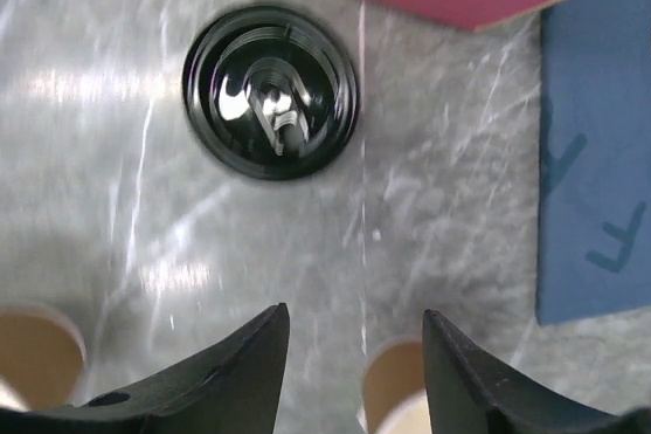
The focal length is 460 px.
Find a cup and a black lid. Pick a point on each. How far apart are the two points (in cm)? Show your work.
Cup: pixel (393, 415), depth ≈ 23.6 cm
Black lid: pixel (269, 80), depth ≈ 24.8 cm
Gap across the image ≈ 19.0 cm
Depth gap = 24.8 − 23.6 = 1.2 cm
Distance = √(gap across the image² + depth gap²) = √(19.0² + 1.2²) = 19.0 cm
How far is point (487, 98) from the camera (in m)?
0.292
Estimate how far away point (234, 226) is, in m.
0.283
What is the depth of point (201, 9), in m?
0.246
